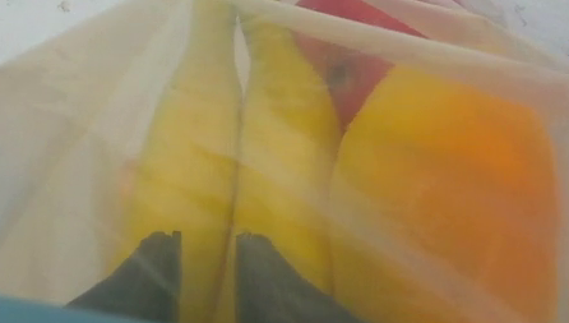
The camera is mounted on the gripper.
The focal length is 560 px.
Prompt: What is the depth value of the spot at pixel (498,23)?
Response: About 0.26 metres

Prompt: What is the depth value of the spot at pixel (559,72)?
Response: About 0.25 metres

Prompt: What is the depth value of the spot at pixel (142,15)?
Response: About 0.30 metres

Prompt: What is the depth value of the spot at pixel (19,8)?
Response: About 0.32 metres

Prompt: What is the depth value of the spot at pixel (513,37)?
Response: About 0.26 metres

